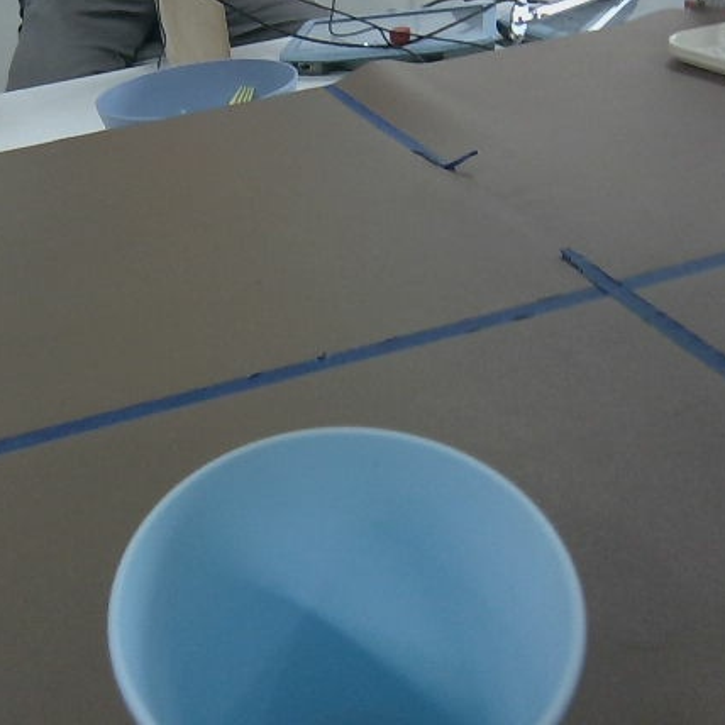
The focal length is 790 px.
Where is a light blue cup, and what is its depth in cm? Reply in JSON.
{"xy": [331, 576], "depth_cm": 18.3}
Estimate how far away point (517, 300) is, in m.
0.355
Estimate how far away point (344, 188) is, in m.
0.487
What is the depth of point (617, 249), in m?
0.381
